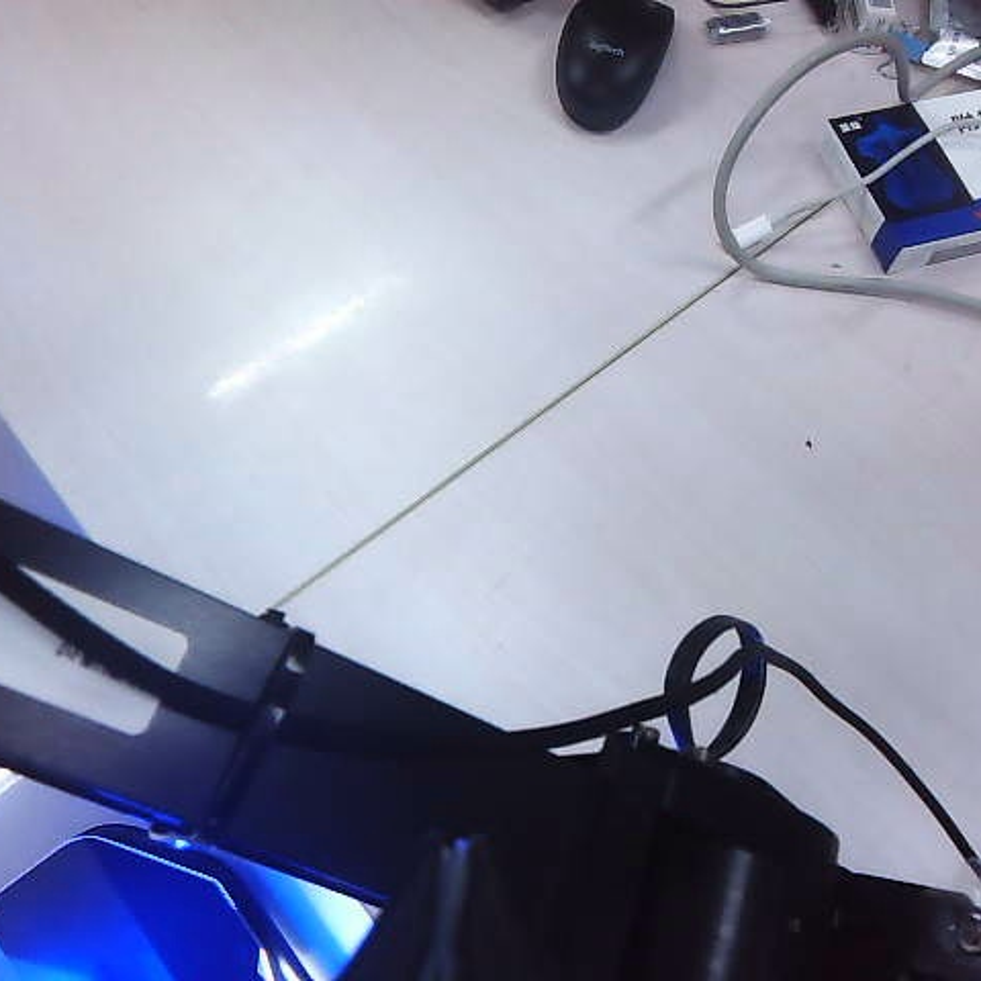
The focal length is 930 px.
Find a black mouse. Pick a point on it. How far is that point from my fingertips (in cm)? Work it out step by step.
Where the fingertips would meet: pixel (452, 849), depth ≈ 9.6 cm
Black mouse: pixel (616, 39), depth ≈ 53.3 cm
Forward = object depth - fingertip depth = 53.3 - 9.6 = 43.7 cm
Right of the fingertips ≈ 5.3 cm
Down from the fingertips ≈ -29.3 cm
Straight-line distance = √(forward² + right² + down²) = √(43.7² + 5.3² + (-29.3)²) = 52.9 cm
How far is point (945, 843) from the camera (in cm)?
38.5
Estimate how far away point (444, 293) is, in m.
0.49
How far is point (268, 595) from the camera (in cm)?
41.7
